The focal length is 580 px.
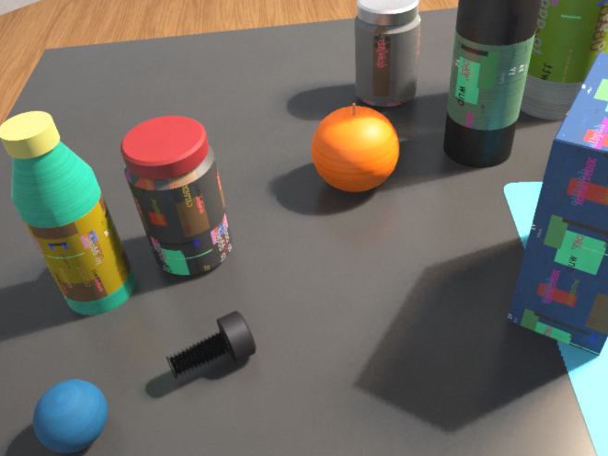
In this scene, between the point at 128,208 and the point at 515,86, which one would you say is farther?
the point at 128,208

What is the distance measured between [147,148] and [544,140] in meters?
0.36

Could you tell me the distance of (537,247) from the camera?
0.33 metres

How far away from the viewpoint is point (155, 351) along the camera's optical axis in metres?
0.39

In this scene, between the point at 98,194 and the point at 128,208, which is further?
the point at 128,208

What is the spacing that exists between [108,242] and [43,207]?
0.177 ft

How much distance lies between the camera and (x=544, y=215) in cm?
31.7

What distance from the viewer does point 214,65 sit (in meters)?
0.68

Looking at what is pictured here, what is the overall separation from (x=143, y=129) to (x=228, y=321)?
142mm

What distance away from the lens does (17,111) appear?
0.63m

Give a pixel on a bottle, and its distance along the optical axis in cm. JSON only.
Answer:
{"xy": [66, 215], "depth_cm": 35.7}

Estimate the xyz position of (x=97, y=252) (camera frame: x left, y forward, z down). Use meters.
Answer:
(0.136, 0.385, 0.016)

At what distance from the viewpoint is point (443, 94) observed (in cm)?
59.7

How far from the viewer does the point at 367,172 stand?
0.46 m

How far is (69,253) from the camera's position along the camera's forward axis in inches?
14.76

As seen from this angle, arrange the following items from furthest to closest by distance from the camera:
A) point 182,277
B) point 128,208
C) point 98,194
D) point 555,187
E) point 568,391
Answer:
1. point 128,208
2. point 182,277
3. point 98,194
4. point 568,391
5. point 555,187

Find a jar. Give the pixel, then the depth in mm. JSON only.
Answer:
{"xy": [386, 47], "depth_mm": 533}

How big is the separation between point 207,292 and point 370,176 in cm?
15.5

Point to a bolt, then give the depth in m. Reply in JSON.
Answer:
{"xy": [217, 345], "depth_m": 0.367}

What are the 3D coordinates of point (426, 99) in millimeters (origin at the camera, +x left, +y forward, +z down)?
(-126, 592, -132)
